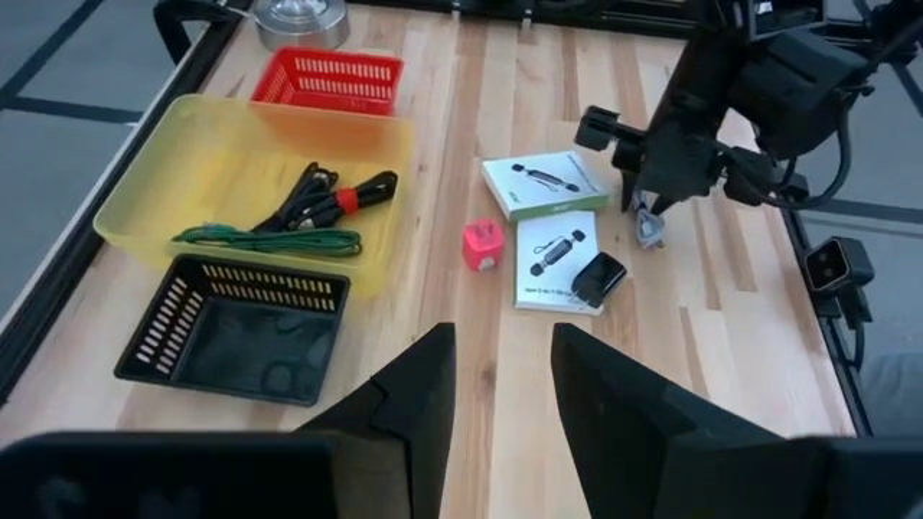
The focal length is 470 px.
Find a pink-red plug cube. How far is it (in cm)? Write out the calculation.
Location: (482, 247)
Edge pixels: (483, 219), (483, 270)
Apparent span = 270 - 219 = 51 px
True span ≈ 5.0 cm
Distance = focal length · true span / apparent span = 470 · 5.0 / 51 = 46.1 cm
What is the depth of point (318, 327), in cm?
42.5
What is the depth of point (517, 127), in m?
0.589
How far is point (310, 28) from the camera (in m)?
0.627
